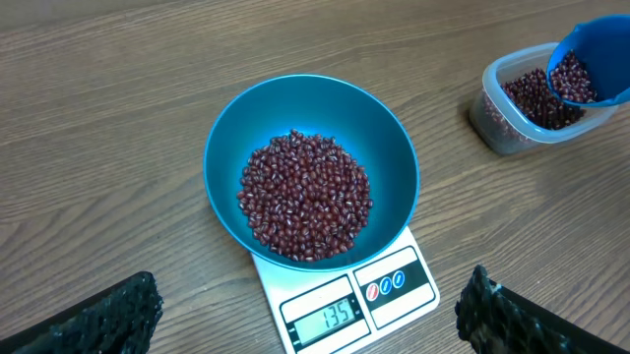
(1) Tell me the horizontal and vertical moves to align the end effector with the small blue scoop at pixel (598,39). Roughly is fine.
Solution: 29 centimeters right; 6 centimeters up.
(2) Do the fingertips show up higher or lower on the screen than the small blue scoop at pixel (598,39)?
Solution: Lower.
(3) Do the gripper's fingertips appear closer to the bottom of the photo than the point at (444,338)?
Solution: No.
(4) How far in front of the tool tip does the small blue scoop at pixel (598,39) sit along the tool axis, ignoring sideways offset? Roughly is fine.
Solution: 28 centimeters.
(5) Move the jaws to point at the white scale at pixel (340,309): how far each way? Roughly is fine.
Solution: 2 centimeters right; 16 centimeters down.
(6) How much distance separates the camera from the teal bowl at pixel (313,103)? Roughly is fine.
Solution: 30 centimeters.
